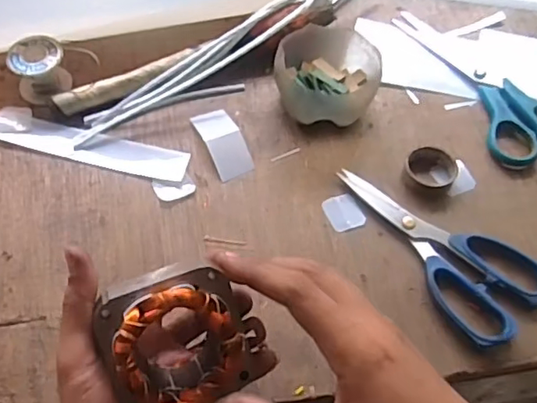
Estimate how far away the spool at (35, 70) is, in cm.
53.7
